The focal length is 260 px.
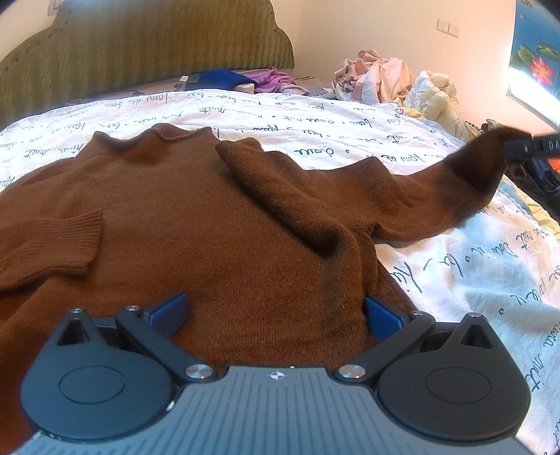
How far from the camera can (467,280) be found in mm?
167

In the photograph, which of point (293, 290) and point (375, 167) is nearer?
point (293, 290)

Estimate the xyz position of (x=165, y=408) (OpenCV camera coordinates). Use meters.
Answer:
(-0.024, 0.038, 0.044)

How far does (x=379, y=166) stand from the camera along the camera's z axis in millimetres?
252

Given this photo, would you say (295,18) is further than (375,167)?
Yes

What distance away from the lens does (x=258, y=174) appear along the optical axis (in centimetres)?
21.6

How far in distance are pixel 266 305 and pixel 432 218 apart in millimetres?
186

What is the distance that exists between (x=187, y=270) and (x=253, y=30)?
1.66 meters

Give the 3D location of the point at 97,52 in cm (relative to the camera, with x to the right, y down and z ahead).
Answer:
(-64.6, -66.1, 60.0)

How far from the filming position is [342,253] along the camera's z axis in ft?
0.51

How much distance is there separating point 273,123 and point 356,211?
219 millimetres

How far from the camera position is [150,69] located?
33.58 inches

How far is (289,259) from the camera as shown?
167 mm

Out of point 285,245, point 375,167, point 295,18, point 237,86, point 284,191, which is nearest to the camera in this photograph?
point 285,245

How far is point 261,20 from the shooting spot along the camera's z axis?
1.23 m

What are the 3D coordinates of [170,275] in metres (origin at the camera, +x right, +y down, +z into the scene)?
(-0.061, 0.024, 0.143)

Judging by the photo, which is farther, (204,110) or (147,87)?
(147,87)

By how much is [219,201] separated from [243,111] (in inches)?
9.24

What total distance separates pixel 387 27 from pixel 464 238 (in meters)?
1.99

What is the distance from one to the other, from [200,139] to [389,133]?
1.008ft

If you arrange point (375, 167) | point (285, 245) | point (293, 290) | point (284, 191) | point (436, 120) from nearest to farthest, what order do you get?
point (293, 290)
point (285, 245)
point (284, 191)
point (375, 167)
point (436, 120)

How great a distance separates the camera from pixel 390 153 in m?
0.34

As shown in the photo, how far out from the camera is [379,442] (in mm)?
36
